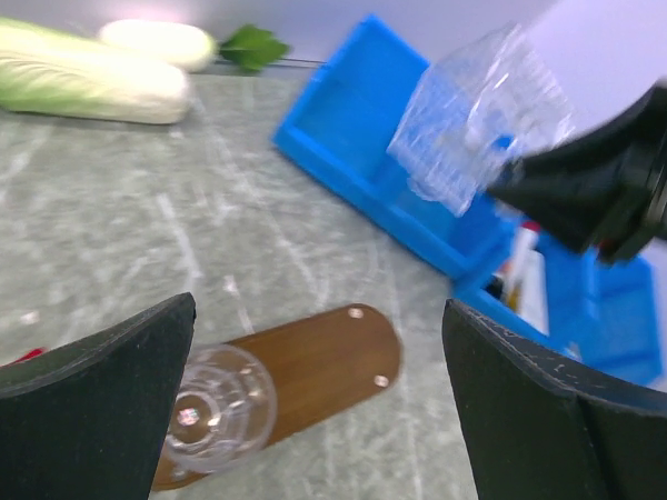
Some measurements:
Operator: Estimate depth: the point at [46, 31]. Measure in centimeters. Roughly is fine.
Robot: 40 centimeters
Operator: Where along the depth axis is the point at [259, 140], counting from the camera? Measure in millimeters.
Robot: 564 millimeters
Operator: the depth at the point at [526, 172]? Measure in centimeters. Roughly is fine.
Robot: 31 centimeters
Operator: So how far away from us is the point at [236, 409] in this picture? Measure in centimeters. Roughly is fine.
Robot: 35 centimeters
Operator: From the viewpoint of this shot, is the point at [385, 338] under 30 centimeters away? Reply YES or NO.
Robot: NO
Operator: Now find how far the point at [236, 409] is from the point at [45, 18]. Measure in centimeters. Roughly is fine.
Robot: 45 centimeters
